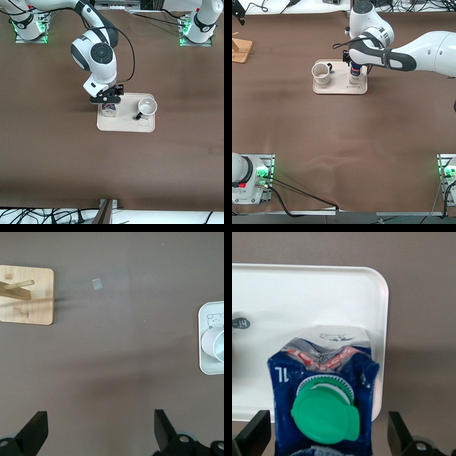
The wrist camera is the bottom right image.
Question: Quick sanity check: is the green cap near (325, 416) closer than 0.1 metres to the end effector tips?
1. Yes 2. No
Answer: 1

